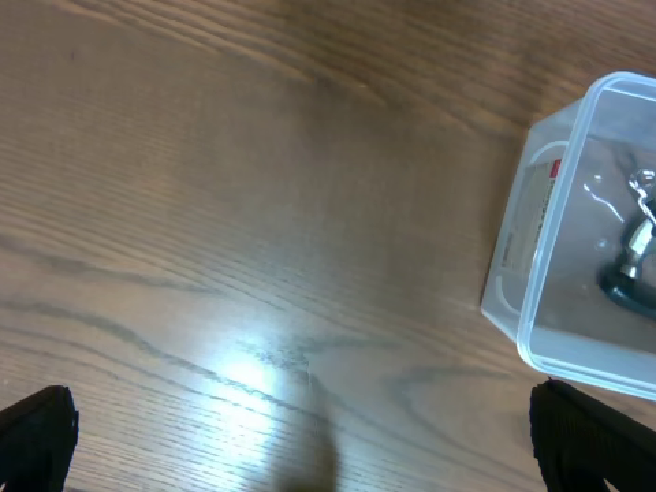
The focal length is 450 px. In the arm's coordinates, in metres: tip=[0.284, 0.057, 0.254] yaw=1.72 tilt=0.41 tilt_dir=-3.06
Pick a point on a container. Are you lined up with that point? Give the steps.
Container: at (647, 123)
Spot straight below the gripper: (306, 272)
Error right in the picture ~ 0.245 m
Error up in the picture ~ 0.113 m
Picture right, in the arm's axes = (cos(yaw), sin(yaw)) = (cos(1.72), sin(1.72)) = (-0.149, 0.989)
Picture up, in the arm's axes = (-sin(yaw), cos(yaw)) = (-0.989, -0.149)
Move = error right * picture right + error up * picture up = 0.245 * (-0.149, 0.989) + 0.113 * (-0.989, -0.149) = (-0.148, 0.225) m
Target = tip + move = (0.284, 0.057) + (-0.148, 0.225) = (0.136, 0.282) m
Distance to move = sqrt((-0.148)**2 + 0.225**2) = 0.269 m
Lined up (within 0.02 m)? 0.269 >= 0.02, so no
